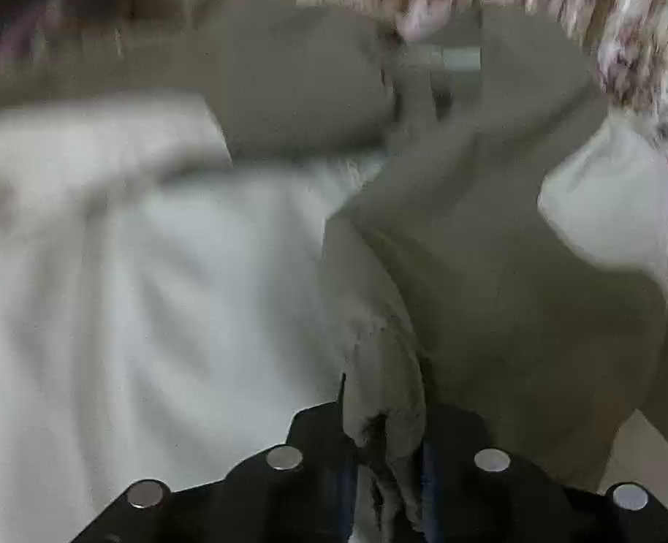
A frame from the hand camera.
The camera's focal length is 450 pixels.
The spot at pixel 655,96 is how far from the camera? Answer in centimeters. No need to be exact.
61 cm.
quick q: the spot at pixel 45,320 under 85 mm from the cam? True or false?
False.
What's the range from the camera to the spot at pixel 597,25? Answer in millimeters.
529 mm.
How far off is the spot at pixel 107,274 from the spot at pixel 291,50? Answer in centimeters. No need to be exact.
19 cm.
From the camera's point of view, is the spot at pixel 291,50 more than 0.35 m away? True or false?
False.
